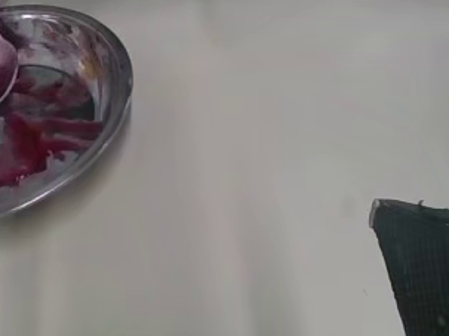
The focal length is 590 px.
[INFO] farther one between the surface at (110, 109) and the surface at (310, 326): The surface at (110, 109)
[INFO] the surface at (349, 207) to the surface at (266, 224) dist: 3.2 centimetres
[INFO] real distance the surface at (110, 109) to the surface at (25, 305): 9.0 centimetres
